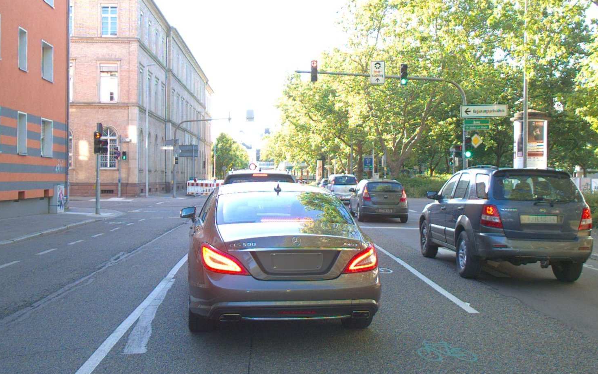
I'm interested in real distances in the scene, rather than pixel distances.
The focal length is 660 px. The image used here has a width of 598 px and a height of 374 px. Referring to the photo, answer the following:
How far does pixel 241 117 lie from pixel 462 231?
37.9 m

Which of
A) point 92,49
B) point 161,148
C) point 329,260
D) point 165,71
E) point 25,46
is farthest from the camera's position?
point 165,71

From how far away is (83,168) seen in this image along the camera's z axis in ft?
143

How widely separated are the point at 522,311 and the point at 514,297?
0.93 m

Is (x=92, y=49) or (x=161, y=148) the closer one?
(x=92, y=49)

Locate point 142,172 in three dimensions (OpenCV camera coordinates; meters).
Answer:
(-11.01, -0.96, 46.05)

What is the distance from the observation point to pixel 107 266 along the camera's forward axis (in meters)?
11.6

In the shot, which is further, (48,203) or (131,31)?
(131,31)

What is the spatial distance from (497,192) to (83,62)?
38944mm

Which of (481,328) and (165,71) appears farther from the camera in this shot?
(165,71)

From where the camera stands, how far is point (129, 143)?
144 ft

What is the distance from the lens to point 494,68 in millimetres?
46179

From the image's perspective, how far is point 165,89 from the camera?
5563 cm

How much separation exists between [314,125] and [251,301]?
2625 inches

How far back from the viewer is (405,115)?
56326 millimetres

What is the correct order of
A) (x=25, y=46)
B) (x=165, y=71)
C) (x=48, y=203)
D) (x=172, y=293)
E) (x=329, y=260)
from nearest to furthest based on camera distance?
(x=329, y=260) < (x=172, y=293) < (x=25, y=46) < (x=48, y=203) < (x=165, y=71)

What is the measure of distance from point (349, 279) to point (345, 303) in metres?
0.21

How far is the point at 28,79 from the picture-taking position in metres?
22.5

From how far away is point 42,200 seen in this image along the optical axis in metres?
24.6

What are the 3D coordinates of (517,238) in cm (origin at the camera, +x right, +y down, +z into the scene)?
(314, 70, 952)

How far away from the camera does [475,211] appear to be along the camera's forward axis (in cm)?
1022

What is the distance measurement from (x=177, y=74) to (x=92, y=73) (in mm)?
17233

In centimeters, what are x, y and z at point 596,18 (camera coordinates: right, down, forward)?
(753, -406, 1673)
